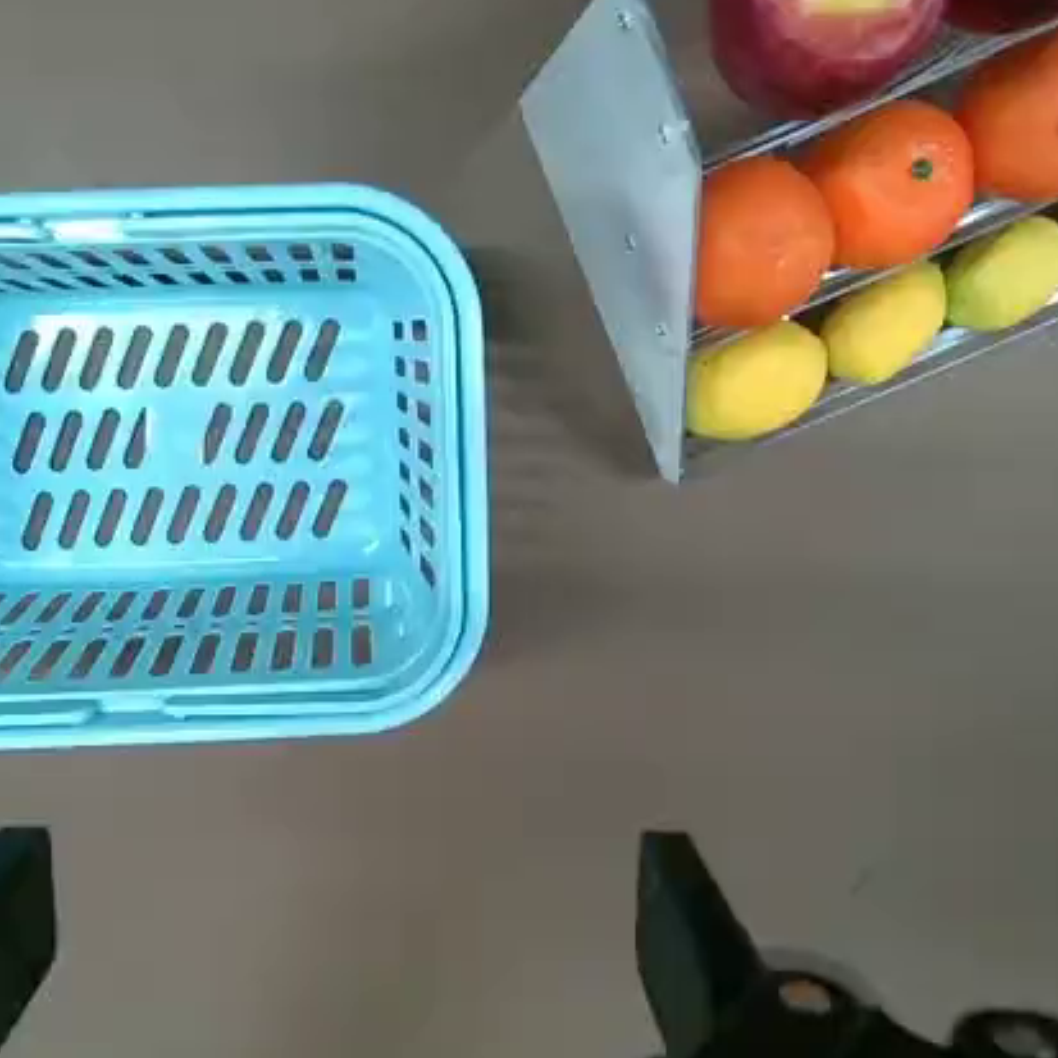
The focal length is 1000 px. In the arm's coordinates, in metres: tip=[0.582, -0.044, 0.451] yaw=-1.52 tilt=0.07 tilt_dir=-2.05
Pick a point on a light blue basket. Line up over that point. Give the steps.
Light blue basket: pixel (475, 457)
Going straight down, the gripper lands at: (358, 488)
Gap right in the picture ≈ 0.050 m
Gap up in the picture ≈ 0.036 m
Picture right, in the arm's axes = (cos(yaw), sin(yaw)) = (cos(-1.52), sin(-1.52)) = (0.051, -0.999)
Picture up, in the arm's axes = (-sin(yaw), cos(yaw)) = (0.999, 0.051)
Move = gap right × picture right + gap up × picture up = 0.050 × (0.051, -0.999) + 0.036 × (0.999, 0.051) = (0.039, -0.048) m
Target = tip + move = (0.582, -0.044) + (0.039, -0.048) = (0.621, -0.092) m
Length of the move = √(0.039² + (-0.048)²) = 0.062 m
Lined up before the move (within 0.02 m)? 0.062 ≥ 0.02, so no
